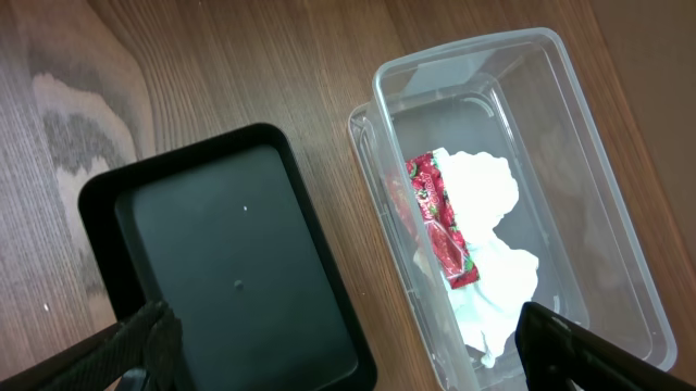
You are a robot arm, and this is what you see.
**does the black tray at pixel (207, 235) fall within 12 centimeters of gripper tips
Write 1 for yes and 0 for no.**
0

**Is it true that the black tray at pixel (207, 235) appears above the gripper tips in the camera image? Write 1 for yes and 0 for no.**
1

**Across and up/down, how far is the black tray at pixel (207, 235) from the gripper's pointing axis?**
left 14.0 centimeters, down 11.6 centimeters

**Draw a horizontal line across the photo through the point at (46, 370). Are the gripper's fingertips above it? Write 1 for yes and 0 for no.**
1

